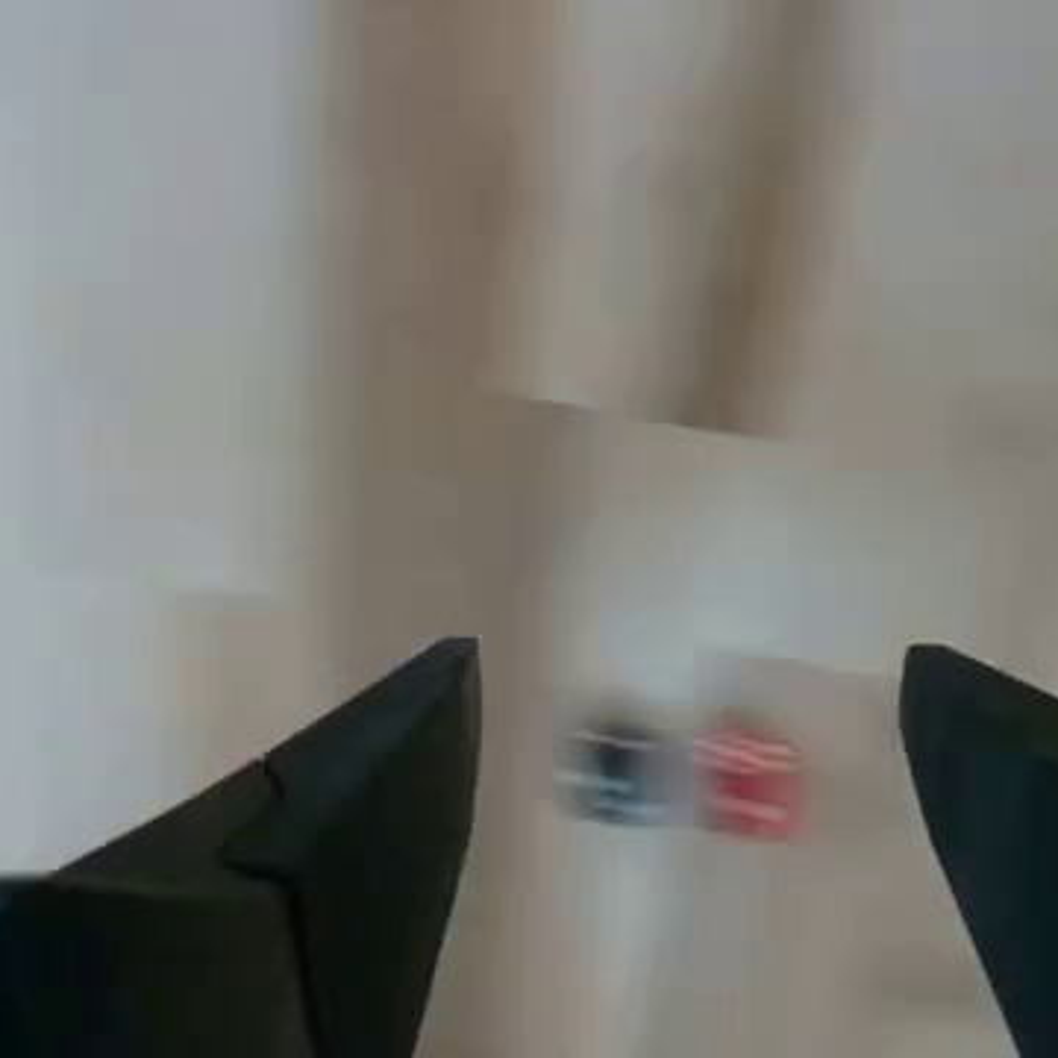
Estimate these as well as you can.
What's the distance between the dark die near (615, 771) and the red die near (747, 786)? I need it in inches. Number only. 1.0
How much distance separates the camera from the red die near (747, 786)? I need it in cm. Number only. 18.4
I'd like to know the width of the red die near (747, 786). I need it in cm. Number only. 1.9
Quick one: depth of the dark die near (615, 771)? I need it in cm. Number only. 18.6
